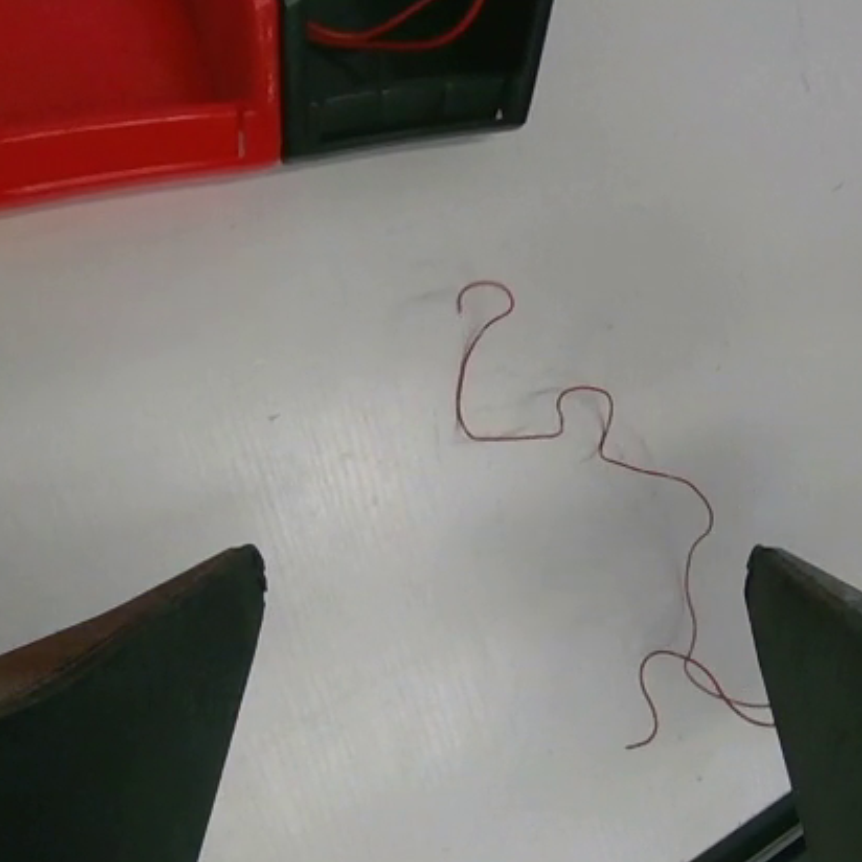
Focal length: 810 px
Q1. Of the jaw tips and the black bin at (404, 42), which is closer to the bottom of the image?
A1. the jaw tips

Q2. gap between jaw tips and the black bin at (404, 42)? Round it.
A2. 0.31 metres

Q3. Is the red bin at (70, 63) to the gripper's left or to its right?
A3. left

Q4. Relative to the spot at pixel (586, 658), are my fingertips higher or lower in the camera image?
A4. higher

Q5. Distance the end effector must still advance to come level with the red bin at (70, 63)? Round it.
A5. 0.25 metres

